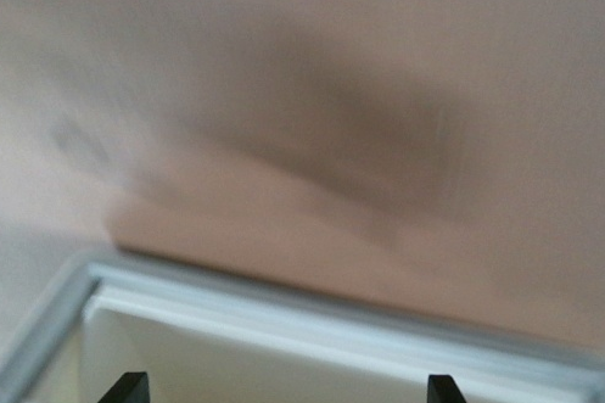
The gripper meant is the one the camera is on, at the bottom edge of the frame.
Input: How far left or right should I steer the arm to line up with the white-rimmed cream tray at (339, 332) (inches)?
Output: right by 0.8 in
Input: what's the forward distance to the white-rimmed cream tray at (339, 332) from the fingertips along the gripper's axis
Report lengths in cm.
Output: roughly 6.5 cm
